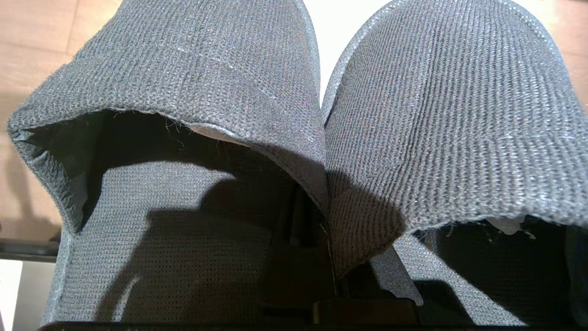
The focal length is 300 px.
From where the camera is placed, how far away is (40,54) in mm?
571

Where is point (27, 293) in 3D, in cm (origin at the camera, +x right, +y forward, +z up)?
(-28.6, 31.4, -13.9)

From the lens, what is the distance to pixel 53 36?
57.5cm

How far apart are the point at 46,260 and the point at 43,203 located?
0.315m

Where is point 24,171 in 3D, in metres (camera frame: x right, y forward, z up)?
(-0.514, 0.556, -0.014)

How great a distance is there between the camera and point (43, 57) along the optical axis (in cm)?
57.1

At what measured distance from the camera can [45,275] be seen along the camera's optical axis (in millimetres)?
315

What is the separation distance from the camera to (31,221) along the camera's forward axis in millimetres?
551

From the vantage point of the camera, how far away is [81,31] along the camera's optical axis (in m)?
0.578

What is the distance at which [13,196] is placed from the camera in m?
0.552

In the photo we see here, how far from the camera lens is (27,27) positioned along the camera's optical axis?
1.878ft

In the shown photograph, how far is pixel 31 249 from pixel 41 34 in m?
0.464

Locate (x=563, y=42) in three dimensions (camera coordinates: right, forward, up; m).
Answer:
(0.574, 0.629, 0.260)

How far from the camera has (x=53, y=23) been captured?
1.889 feet
